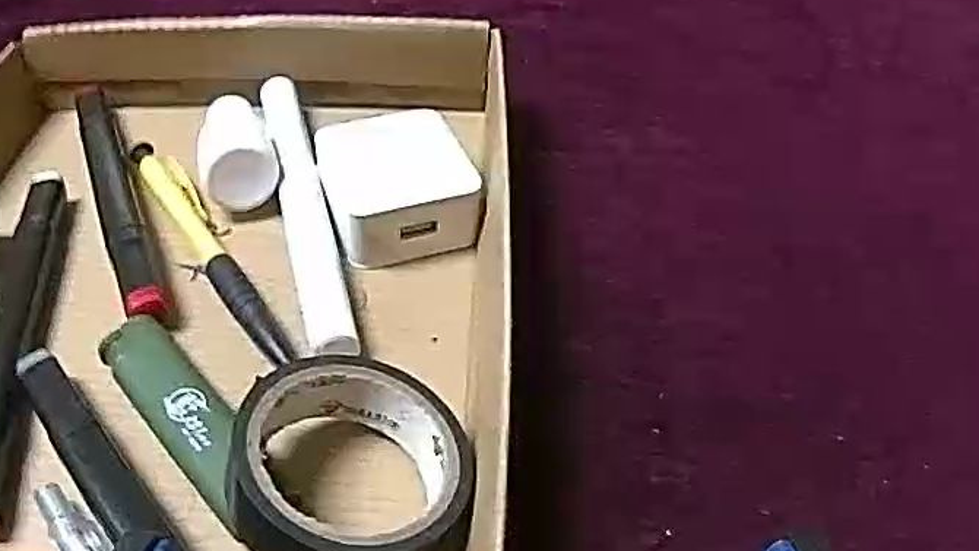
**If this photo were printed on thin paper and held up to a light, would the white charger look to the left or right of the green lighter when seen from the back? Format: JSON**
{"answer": "left"}

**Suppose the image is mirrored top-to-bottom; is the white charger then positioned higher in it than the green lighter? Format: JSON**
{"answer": "no"}

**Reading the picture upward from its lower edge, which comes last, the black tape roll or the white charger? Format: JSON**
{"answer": "the white charger"}

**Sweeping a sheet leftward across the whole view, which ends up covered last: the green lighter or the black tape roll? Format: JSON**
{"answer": "the green lighter"}

